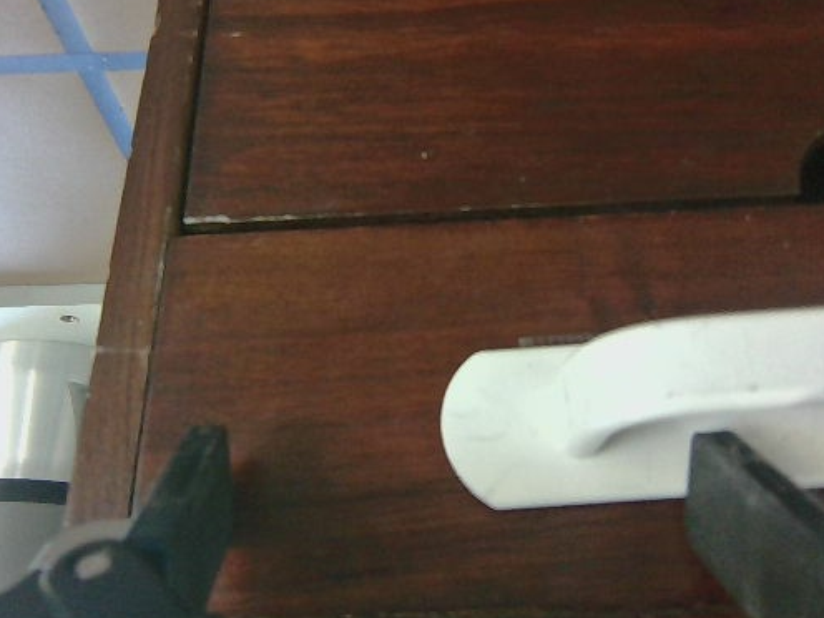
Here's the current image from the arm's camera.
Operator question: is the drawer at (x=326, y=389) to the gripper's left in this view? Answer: Yes
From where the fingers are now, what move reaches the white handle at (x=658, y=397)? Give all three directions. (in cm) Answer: Right 3.1 cm / up 1.8 cm / back 2.7 cm
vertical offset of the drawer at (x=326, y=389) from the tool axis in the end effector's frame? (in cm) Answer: Up 0.9 cm
